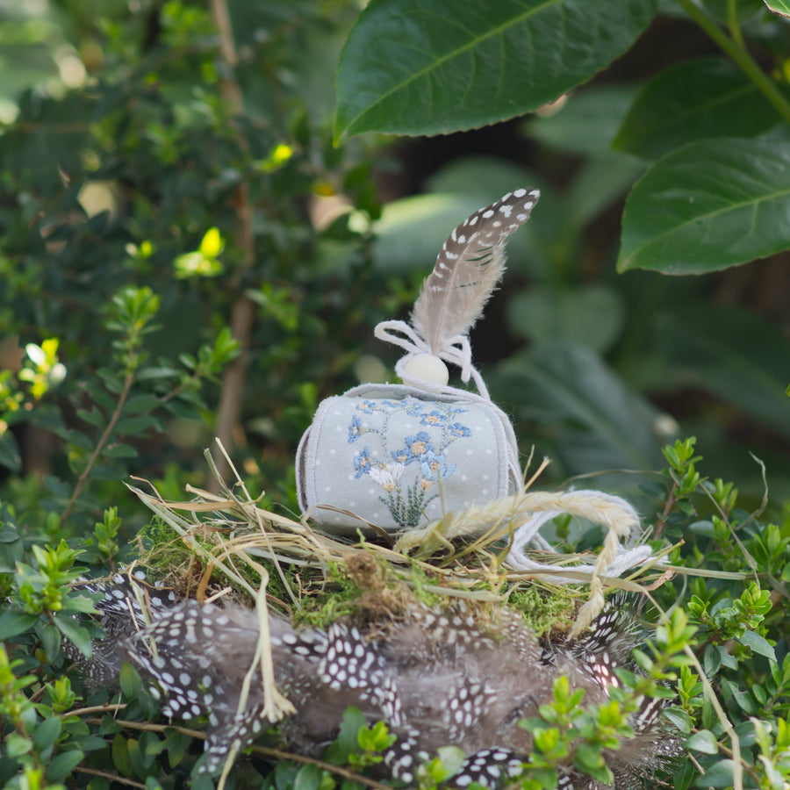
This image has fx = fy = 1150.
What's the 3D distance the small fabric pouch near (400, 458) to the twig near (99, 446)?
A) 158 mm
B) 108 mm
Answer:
A
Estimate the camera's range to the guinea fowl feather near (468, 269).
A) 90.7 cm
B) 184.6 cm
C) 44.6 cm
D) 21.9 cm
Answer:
C
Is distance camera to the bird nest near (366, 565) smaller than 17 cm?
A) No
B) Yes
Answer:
A
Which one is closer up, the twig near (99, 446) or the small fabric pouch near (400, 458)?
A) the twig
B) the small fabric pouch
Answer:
B
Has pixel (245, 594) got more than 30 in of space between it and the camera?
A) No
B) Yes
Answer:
A
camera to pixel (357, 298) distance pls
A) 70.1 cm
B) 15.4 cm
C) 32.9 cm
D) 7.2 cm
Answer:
A
